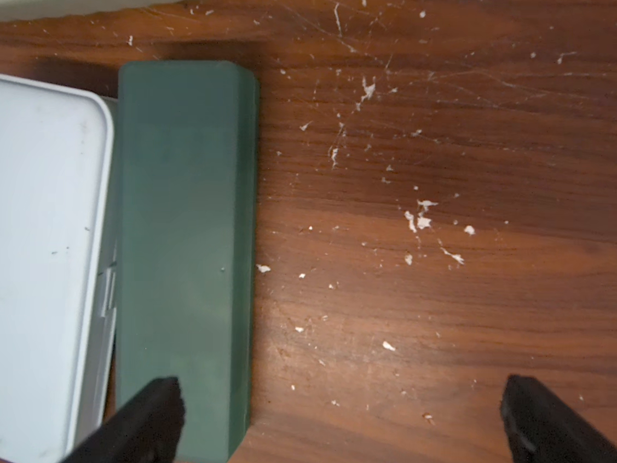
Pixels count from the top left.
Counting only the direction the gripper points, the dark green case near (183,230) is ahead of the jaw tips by 0.100 metres.
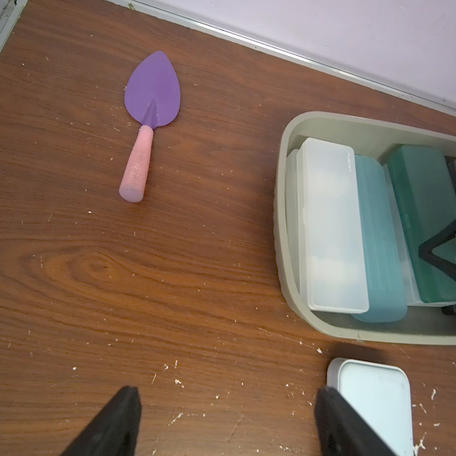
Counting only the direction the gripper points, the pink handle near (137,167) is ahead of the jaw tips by 0.237 metres.
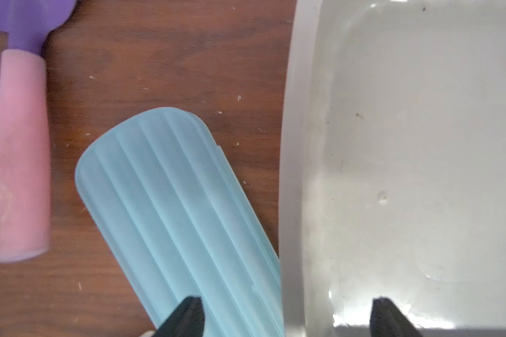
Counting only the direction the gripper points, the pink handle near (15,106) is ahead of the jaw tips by 0.068 metres.
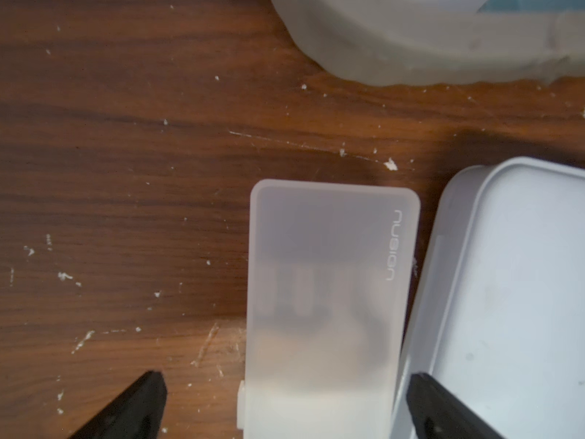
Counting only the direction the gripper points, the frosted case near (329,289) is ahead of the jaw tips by 0.019 metres.
